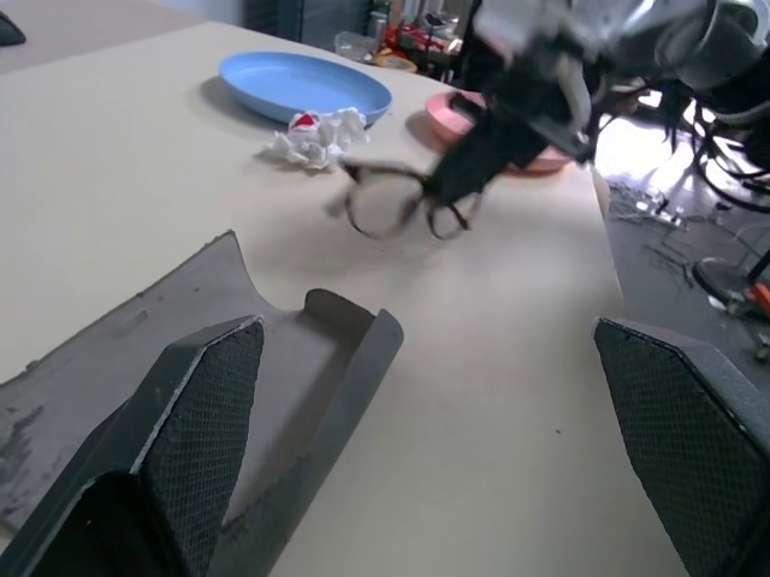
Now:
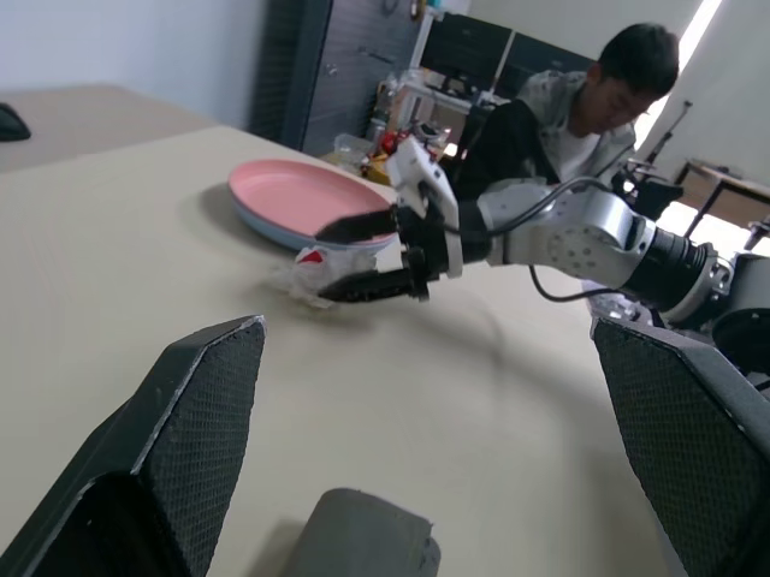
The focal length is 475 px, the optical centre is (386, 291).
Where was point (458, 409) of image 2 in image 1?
[448, 247]
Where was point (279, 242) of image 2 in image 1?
[276, 118]
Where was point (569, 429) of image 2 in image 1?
[555, 263]
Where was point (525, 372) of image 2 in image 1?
[515, 219]
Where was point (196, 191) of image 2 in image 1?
[196, 83]
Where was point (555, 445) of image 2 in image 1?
[539, 274]
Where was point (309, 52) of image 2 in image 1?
out of view
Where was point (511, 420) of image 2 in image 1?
[499, 255]
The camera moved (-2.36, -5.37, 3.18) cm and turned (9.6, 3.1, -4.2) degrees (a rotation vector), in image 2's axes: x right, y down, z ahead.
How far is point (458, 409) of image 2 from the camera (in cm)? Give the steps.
Same point in image 1: (448, 247)
Lens distortion: small
Corrected for the turn = (448, 247) rotated by (-9.6, -3.1, 4.2) degrees = (422, 330)
Parallax in y = 330 - 409 = -79 px
Pixels from centre = 330 - 291 = 39 px
Depth = (focal length · move down - pixels from centre · move ahead) / parallax = (475 · (-5.37) - 39 · 3.18) / (-79) = (-2550.75 - 124.02) / (-79) = -2674.77 / (-79) = 33.9 cm
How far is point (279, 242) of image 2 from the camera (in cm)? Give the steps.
Same point in image 1: (276, 118)
Lens distortion: small
Corrected for the turn = (276, 118) rotated by (-9.6, -3.1, 4.2) degrees = (264, 194)
Parallax in y = 194 - 242 = -48 px
Pixels from centre = 194 - 291 = -97 px
Depth = (focal length · move down - pixels from centre · move ahead) / parallax = (475 · (-5.37) - (-97) · 3.18) / (-48) = (-2550.75 - (-308.46)) / (-48) = -2242.29 / (-48) = 46.7 cm
